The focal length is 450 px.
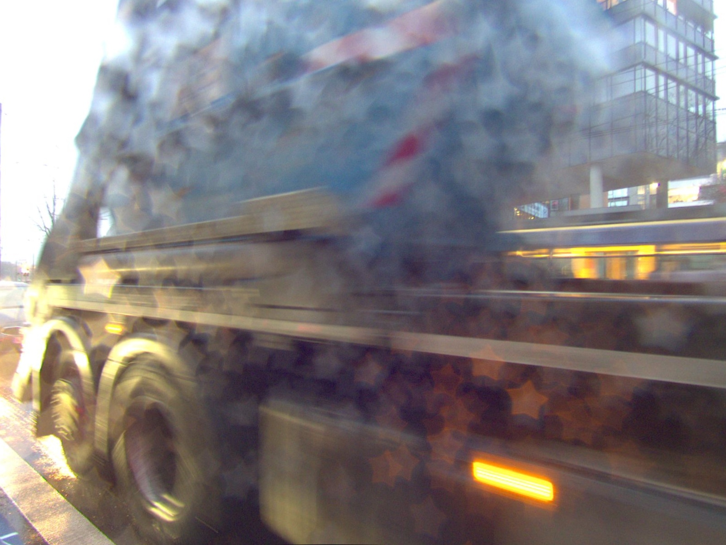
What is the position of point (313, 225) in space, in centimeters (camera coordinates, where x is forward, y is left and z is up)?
(205, 23, 21)

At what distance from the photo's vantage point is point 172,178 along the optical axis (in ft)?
9.27

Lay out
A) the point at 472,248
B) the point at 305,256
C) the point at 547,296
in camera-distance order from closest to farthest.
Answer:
the point at 547,296 → the point at 305,256 → the point at 472,248

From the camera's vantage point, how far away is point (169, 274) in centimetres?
233

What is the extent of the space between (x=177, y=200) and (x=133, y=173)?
61 centimetres

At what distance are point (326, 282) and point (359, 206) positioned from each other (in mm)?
527

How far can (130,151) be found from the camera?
3154 millimetres

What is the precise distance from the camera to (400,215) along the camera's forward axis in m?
2.39

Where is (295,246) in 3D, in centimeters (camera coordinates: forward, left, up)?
(228, 35, 13)

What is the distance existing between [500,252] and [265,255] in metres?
2.08

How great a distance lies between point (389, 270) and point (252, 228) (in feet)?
2.61

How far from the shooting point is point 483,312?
3.52 m

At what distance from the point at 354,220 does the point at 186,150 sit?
1241 millimetres

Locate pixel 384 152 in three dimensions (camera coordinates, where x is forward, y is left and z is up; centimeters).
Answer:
(213, -10, 54)

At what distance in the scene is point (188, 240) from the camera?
2161 mm

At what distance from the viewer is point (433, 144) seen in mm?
2330

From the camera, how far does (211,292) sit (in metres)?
2.53

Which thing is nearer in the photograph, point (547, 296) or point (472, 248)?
point (547, 296)

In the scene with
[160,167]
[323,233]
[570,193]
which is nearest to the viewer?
[570,193]

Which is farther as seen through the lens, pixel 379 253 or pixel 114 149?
pixel 114 149

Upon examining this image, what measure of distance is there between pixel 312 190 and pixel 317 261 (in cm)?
31

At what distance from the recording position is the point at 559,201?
1.75 metres
